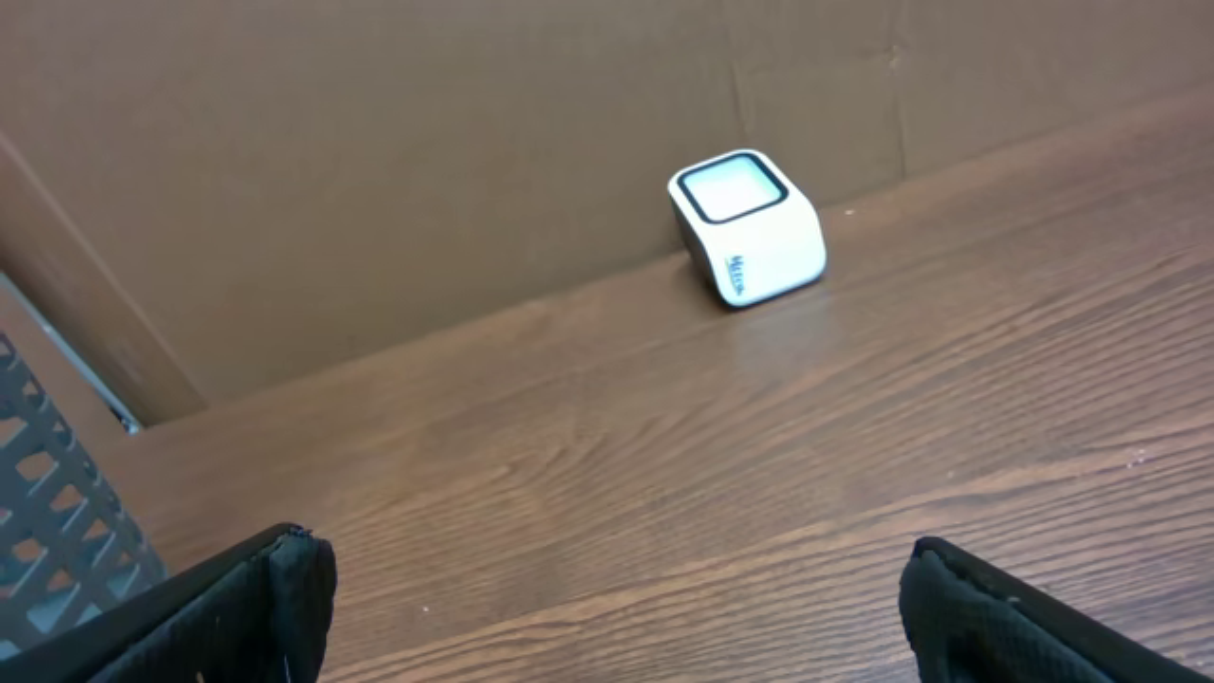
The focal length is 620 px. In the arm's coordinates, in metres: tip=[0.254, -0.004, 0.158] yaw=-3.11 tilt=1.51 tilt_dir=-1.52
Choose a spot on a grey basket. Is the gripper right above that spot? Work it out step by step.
Grey basket: at (78, 560)
Going straight down, the gripper lands: below the picture
Offset right in the picture ≈ -0.271 m
Offset up in the picture ≈ 0.125 m
Picture right, in the arm's axes = (cos(yaw), sin(yaw)) = (cos(-3.11), sin(-3.11)) = (-1.000, -0.032)
Picture up, in the arm's axes = (-sin(yaw), cos(yaw)) = (0.032, -1.000)
Move = offset right · picture right + offset up · picture up = -0.271 · (-1.000, -0.032) + 0.125 · (0.032, -1.000) = (0.275, -0.116) m
New position = tip + move = (0.254, -0.004) + (0.275, -0.116) = (0.529, -0.120) m
Distance to move = √(0.275² + (-0.116)²) = 0.298 m
Lined up (within 0.02 m)? 0.298 ≥ 0.02, so no
